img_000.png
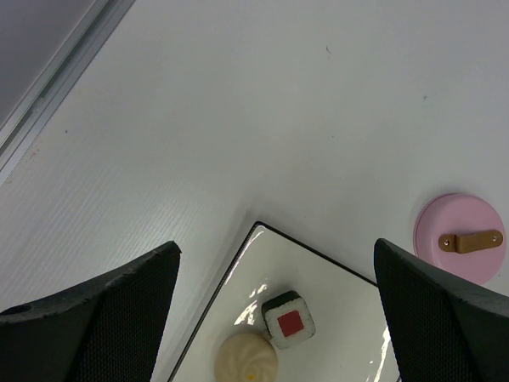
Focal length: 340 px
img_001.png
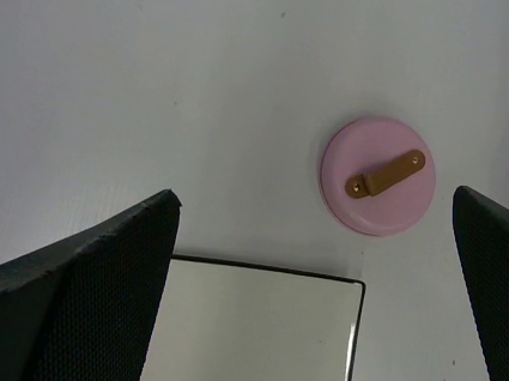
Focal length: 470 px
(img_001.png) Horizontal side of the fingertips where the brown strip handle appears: right
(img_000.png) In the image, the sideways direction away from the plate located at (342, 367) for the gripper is left.
